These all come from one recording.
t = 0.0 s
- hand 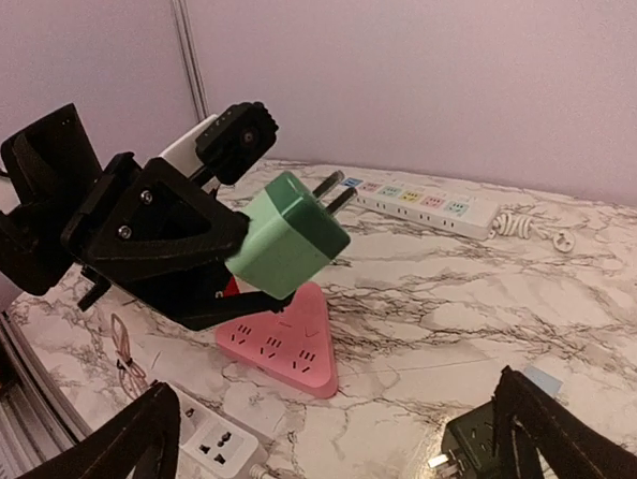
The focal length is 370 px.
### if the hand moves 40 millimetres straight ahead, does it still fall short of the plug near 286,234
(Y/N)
Y.

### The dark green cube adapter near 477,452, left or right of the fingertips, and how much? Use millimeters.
Right 106 millimetres.

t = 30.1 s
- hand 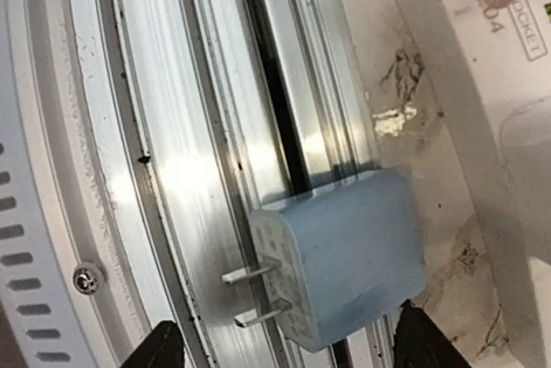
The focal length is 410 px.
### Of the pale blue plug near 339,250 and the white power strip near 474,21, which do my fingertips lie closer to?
The pale blue plug.

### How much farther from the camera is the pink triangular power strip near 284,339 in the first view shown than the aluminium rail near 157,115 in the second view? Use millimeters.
246 millimetres.

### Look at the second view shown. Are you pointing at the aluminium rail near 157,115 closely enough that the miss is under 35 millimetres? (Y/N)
N.

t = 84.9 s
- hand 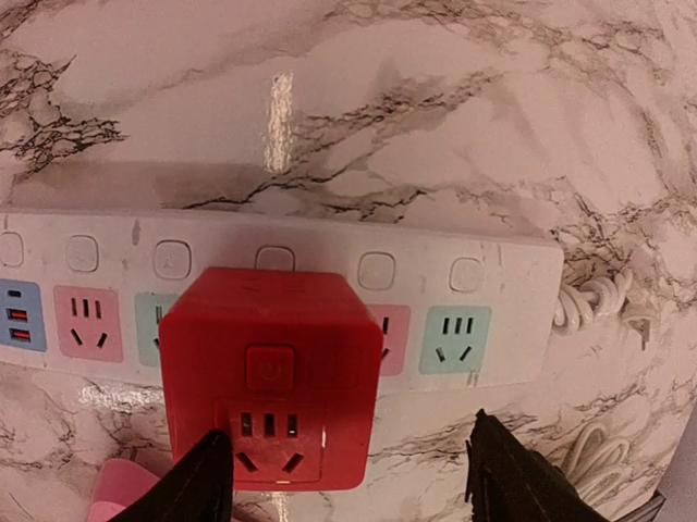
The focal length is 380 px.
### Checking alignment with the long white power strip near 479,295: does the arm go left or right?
Right.

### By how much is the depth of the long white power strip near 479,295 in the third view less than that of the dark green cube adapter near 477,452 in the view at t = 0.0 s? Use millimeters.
51 millimetres.

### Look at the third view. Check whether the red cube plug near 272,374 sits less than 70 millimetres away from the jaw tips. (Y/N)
Y.

